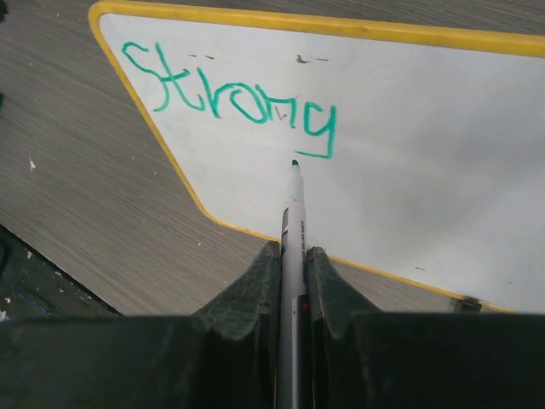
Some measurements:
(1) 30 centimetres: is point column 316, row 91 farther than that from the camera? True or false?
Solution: False.
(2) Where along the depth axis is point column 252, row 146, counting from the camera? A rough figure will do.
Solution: 24 centimetres.
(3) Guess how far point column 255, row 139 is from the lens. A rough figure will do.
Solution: 23 centimetres.
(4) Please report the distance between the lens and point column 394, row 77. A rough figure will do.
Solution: 15 centimetres.
